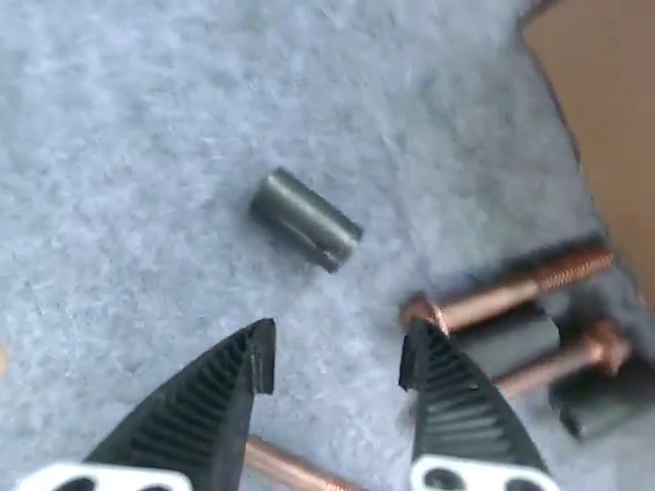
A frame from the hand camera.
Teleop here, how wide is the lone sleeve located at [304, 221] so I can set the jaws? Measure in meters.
That'd be about 0.017 meters.

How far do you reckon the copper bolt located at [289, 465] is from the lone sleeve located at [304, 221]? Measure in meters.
Close to 0.087 meters.

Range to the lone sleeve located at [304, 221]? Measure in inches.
Looks like 5.4 inches.

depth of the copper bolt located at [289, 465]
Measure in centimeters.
Close to 16.1 centimeters.

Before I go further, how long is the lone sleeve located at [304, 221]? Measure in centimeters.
Probably 3.5 centimeters.

